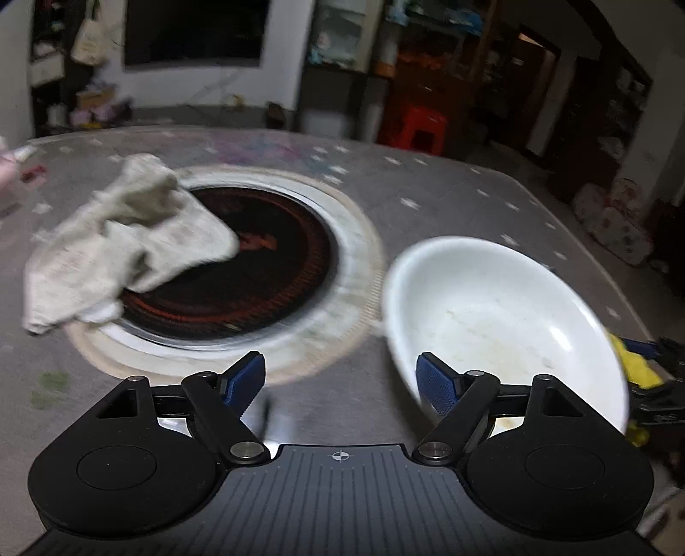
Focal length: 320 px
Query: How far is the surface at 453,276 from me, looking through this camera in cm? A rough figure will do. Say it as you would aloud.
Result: Twenty-five centimetres.
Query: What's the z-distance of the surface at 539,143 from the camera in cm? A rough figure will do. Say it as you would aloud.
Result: Three hundred eighty centimetres.
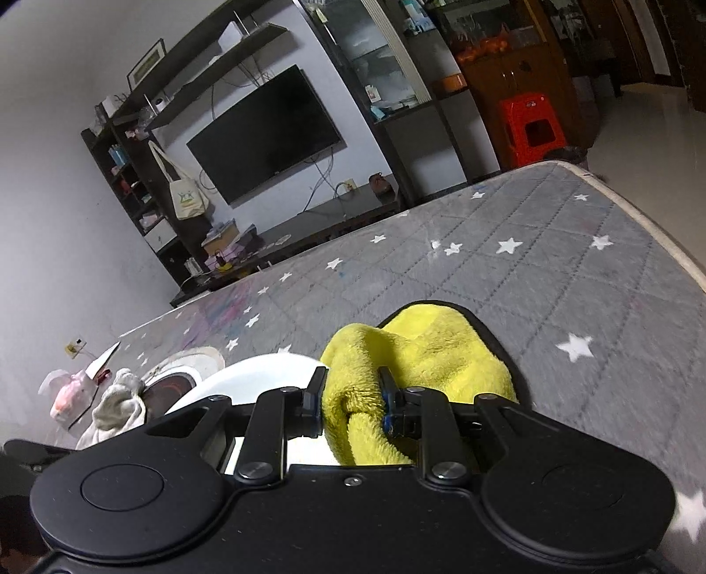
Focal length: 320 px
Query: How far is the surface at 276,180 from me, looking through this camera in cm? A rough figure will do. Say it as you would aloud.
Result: Two hundred twenty-five centimetres.
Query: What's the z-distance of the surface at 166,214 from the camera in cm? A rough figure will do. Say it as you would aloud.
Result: Two hundred sixteen centimetres.
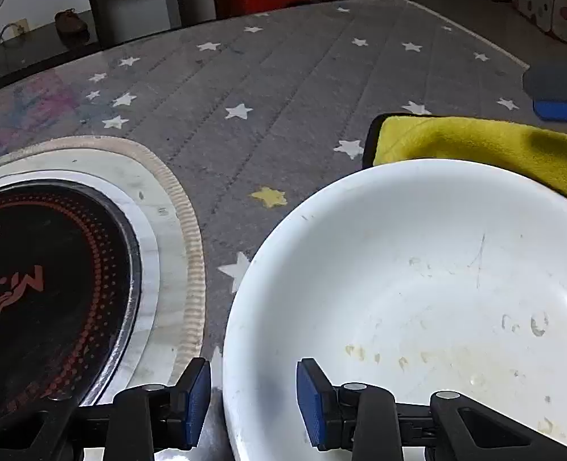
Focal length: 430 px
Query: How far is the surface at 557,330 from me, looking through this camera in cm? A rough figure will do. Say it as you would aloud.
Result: Nineteen centimetres.
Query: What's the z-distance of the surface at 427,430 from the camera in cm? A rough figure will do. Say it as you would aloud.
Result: Nine centimetres.
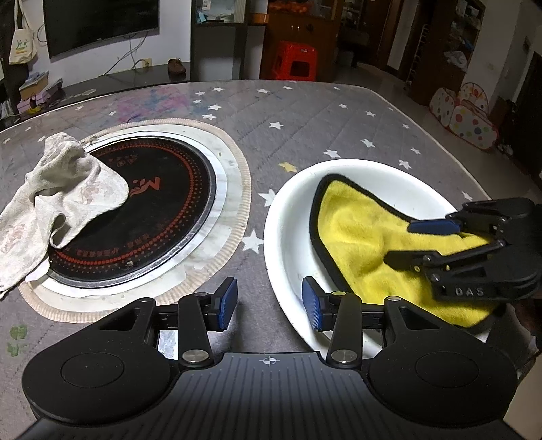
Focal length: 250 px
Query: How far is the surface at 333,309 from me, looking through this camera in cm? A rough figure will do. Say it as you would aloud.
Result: Ten centimetres.
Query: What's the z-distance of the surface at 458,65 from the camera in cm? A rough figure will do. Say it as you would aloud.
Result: Two hundred twenty-six centimetres.
